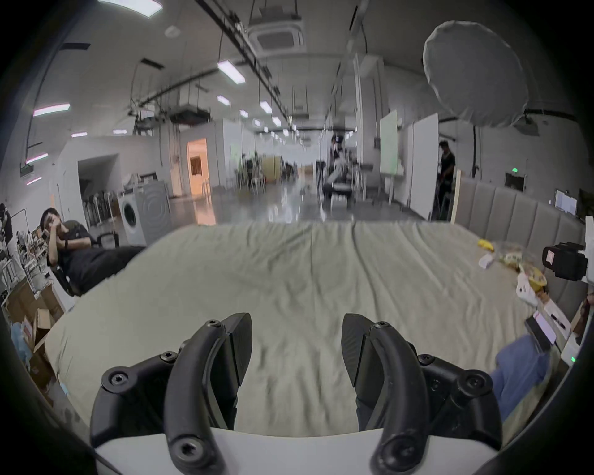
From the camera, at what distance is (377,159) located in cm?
499.0

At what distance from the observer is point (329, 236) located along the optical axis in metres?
0.81

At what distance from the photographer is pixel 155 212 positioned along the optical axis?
6.245 feet

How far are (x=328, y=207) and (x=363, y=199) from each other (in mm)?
975

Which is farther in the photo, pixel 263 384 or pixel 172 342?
pixel 172 342

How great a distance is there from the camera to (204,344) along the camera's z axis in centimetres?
6.3

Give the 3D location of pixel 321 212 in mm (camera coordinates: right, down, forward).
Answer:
(452, -483, 3227)

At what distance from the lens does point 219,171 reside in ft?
20.55

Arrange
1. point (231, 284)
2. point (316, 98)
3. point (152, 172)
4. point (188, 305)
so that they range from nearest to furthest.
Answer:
point (188, 305), point (231, 284), point (152, 172), point (316, 98)

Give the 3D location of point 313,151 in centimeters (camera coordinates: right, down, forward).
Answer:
(64.9, -354.1, 658.1)

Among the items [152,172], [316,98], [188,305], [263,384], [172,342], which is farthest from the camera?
[316,98]

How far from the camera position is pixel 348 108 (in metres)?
5.63

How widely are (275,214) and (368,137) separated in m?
4.23

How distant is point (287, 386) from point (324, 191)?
161.84 inches

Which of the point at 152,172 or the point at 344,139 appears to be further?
the point at 152,172

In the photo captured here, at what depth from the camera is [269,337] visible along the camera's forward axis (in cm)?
32.8

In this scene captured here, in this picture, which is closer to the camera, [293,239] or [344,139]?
[293,239]

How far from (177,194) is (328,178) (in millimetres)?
6042

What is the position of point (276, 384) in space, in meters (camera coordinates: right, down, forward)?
(-0.035, 0.248, 0.230)

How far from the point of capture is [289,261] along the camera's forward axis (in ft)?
2.02

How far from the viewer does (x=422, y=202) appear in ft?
8.39

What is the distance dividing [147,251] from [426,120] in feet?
12.47

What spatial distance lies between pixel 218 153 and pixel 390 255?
7240mm
